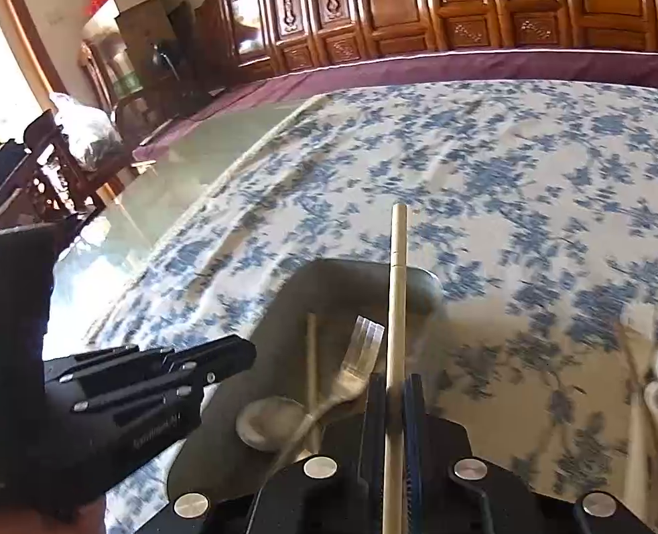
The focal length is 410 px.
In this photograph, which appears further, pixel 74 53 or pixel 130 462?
pixel 74 53

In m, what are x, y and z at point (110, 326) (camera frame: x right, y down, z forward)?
(-0.285, 0.072, 0.475)

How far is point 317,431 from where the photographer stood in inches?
10.43

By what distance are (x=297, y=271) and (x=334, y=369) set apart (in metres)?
0.08

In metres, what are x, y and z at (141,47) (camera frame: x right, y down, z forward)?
(-0.945, -1.052, 1.645)

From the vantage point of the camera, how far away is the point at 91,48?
5.051 ft

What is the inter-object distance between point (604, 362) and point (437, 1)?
1.29 meters

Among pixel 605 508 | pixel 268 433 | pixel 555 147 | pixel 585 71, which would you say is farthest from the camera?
pixel 585 71

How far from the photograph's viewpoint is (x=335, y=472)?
7.8 cm

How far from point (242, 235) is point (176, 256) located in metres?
0.11

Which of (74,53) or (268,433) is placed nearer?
(268,433)

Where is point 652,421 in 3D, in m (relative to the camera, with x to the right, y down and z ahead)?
(0.189, 0.092, 0.176)

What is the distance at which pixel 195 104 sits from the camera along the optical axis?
1.76m

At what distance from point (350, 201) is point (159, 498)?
0.35 meters

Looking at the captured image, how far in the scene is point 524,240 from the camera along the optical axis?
0.33 metres

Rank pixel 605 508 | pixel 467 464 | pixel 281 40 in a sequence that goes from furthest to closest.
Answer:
pixel 281 40
pixel 467 464
pixel 605 508

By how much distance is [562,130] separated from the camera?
0.43 m

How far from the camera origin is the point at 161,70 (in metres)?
1.71

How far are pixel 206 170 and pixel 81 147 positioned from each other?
55.32 inches

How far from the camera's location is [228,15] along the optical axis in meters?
1.62

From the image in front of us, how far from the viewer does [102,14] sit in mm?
1505

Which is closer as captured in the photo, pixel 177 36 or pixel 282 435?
pixel 282 435

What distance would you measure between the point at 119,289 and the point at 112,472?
1.499 ft
